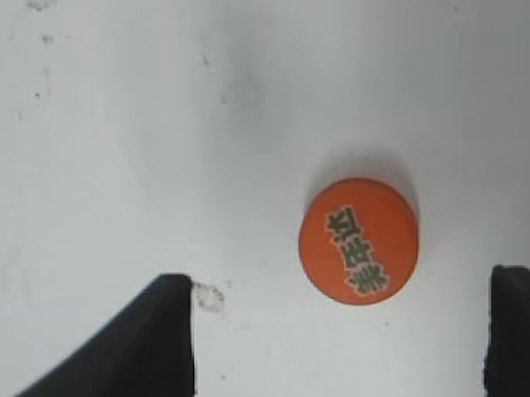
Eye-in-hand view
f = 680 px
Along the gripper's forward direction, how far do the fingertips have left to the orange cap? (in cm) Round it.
3

